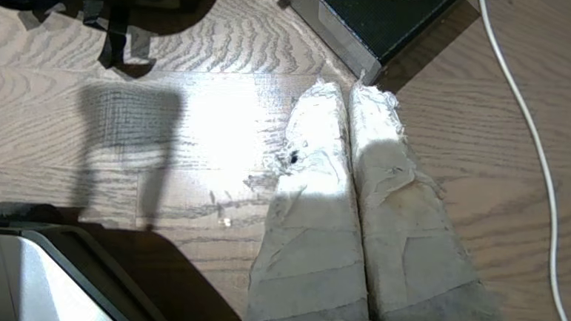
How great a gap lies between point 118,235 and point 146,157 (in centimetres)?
11.0

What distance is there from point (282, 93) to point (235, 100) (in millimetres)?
65

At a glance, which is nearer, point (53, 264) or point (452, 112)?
point (53, 264)

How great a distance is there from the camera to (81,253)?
0.418m

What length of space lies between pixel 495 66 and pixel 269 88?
0.312m

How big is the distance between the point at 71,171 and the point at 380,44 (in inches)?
17.52

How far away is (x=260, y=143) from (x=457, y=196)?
10.90 inches

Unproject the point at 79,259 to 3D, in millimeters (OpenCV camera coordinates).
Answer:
(-169, 81, 402)

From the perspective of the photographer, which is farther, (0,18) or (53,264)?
(0,18)

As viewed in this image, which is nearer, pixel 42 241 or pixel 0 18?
pixel 42 241

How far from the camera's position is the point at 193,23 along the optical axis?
0.658 m

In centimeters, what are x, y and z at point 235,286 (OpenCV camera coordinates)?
(-6.6, 16.7, 65.0)

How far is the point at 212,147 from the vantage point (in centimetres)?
65.4

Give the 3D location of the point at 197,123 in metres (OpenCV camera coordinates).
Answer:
(-0.120, -0.051, 0.655)

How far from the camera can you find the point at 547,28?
63.6 cm

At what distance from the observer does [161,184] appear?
2.148 ft

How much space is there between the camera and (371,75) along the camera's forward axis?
56.2 cm

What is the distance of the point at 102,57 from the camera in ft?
2.125

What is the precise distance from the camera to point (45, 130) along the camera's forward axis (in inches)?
25.97

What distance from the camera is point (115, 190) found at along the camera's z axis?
2.151 feet

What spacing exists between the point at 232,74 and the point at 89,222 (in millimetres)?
277
